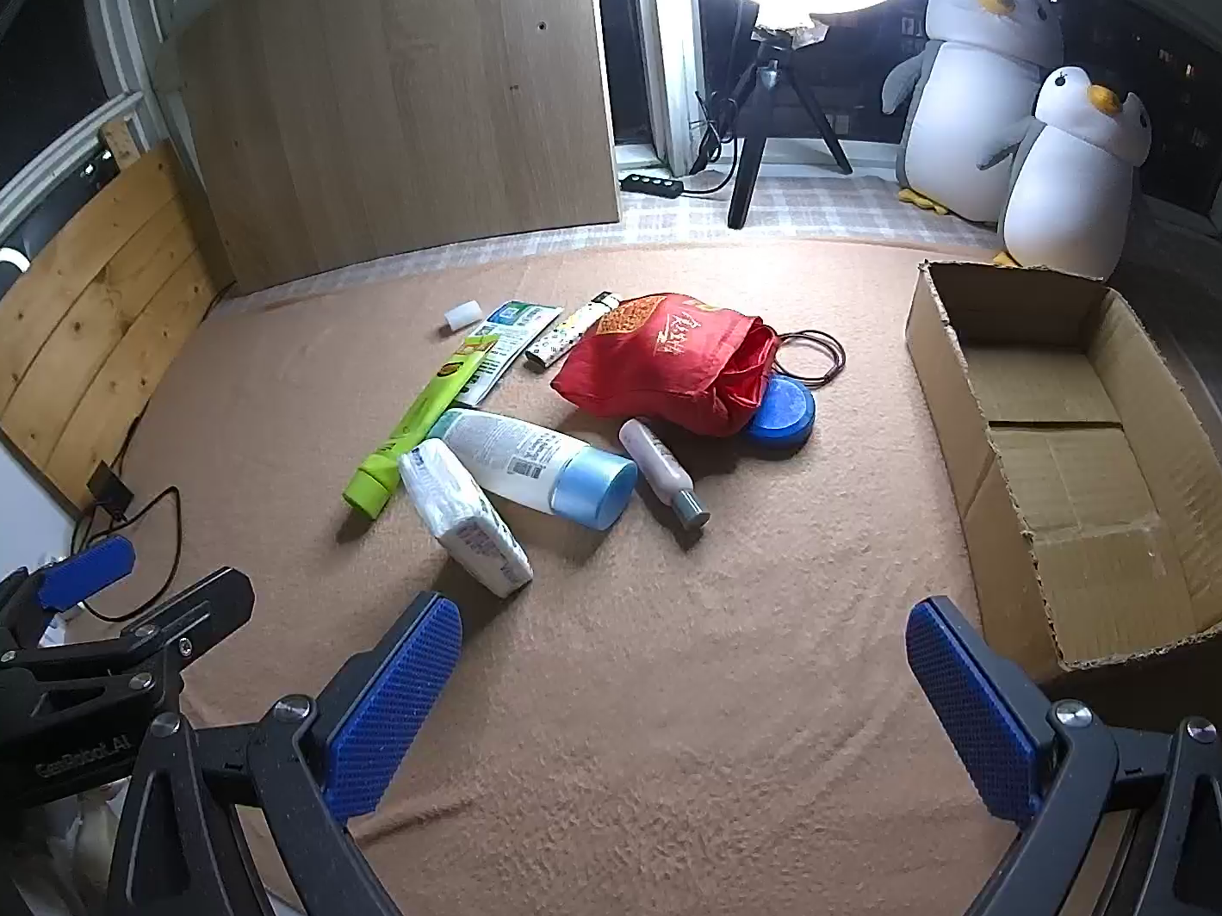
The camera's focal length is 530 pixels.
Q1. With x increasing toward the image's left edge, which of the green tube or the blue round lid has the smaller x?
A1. The blue round lid

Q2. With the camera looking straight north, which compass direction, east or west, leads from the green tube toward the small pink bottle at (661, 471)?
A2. East

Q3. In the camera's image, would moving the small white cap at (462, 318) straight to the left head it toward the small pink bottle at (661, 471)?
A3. No

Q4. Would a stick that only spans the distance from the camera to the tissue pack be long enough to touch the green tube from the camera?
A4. No

